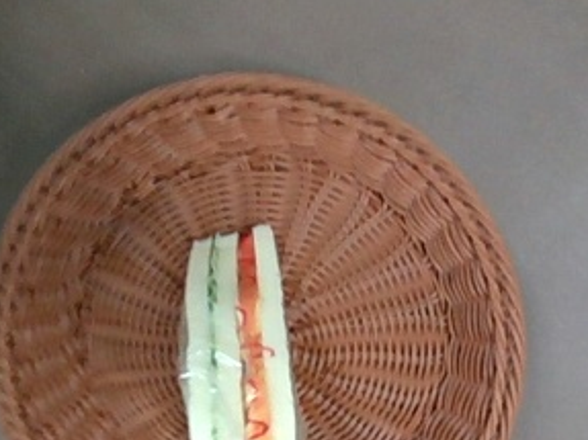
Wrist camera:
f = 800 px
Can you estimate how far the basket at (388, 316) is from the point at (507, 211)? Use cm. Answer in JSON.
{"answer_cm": 9.2}

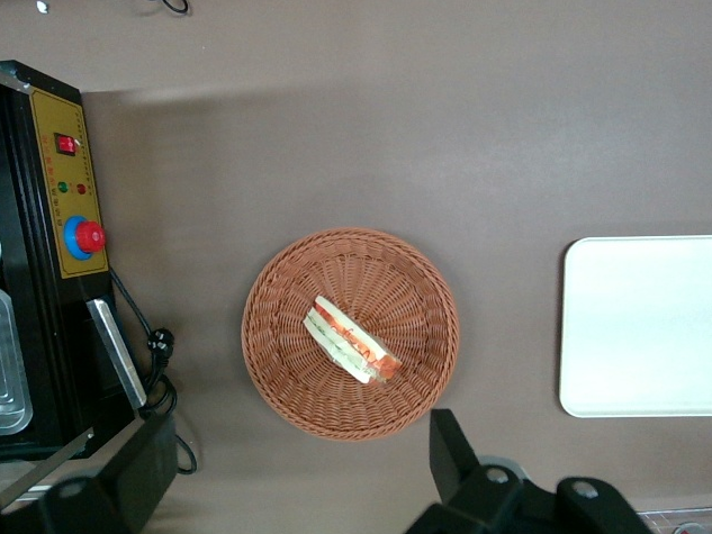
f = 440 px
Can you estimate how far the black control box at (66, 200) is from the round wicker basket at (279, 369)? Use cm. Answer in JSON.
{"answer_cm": 35.3}

